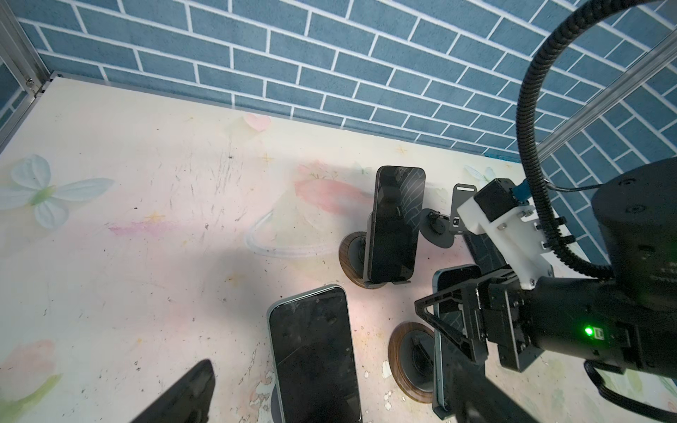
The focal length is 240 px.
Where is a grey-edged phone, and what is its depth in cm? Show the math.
Position in the image: (311, 351)
Edge pixels: (273, 359), (353, 353)
Size in pixels = √((353 - 273)² + (359 - 353)²) = 80 px
Actual size ≈ 7.2 cm
Distance from the camera = focal length × actual size / size in pixels = 240 × 7.2 / 80 = 21.6 cm
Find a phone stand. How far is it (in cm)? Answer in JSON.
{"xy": [405, 370], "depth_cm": 31.5}
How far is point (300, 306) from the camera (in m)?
0.193
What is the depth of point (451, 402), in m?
0.090
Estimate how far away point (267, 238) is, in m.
0.359
